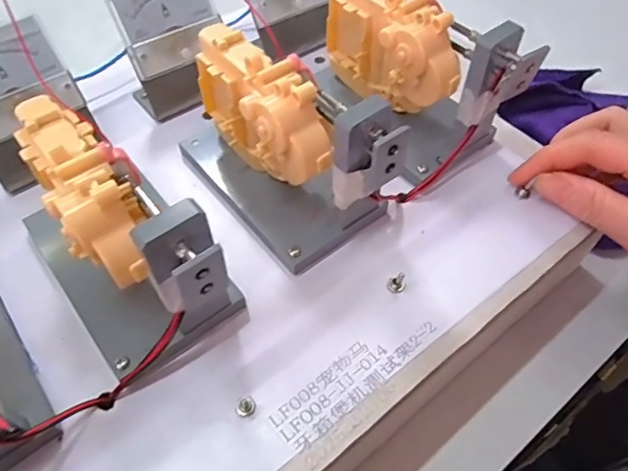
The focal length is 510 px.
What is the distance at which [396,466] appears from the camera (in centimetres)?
27.8

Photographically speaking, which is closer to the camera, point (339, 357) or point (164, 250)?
point (164, 250)

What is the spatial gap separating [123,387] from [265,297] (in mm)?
79

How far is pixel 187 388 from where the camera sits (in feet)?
0.771

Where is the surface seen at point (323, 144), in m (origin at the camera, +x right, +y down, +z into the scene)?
(0.005, -0.044, 0.247)

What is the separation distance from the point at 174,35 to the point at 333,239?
0.176 metres

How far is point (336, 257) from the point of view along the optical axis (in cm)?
28.0

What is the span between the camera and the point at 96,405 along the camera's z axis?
0.230 metres

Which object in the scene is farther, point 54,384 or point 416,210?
point 416,210

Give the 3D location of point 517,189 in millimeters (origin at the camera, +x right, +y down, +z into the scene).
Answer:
(122, -28, 305)

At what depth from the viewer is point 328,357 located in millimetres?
245

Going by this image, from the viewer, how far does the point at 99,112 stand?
1.160ft

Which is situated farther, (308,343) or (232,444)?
(308,343)

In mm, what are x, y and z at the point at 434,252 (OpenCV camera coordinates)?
(67, 10, 281)

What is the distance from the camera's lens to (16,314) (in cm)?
25.9

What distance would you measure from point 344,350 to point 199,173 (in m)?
0.144

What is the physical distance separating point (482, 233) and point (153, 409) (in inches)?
7.69

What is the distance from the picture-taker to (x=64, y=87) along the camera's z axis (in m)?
0.296

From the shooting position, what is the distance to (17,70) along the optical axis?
288mm

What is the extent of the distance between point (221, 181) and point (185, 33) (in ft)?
0.347

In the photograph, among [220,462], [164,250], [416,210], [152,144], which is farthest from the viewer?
[152,144]

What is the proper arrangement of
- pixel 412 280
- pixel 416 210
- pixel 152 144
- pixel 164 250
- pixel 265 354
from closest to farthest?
1. pixel 164 250
2. pixel 265 354
3. pixel 412 280
4. pixel 416 210
5. pixel 152 144

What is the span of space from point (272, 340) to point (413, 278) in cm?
8.2
